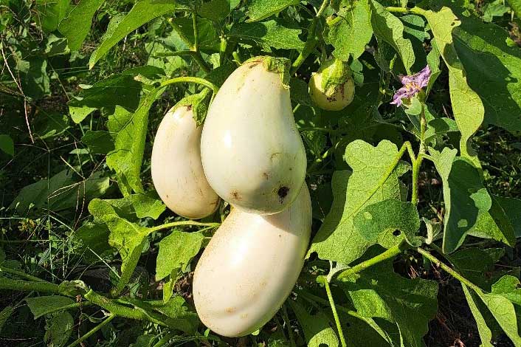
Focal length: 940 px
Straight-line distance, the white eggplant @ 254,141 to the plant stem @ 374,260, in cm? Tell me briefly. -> About 15.8 cm, straight-line.
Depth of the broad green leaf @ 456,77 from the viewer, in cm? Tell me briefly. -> Around 69.5 cm.
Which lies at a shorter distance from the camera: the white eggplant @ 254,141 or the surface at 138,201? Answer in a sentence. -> The closer one is the white eggplant @ 254,141.
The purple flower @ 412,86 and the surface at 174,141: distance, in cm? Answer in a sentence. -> It comes to 23.5 cm.
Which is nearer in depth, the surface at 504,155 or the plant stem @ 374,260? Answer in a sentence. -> The plant stem @ 374,260 is closer.
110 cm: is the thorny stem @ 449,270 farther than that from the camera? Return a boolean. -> false
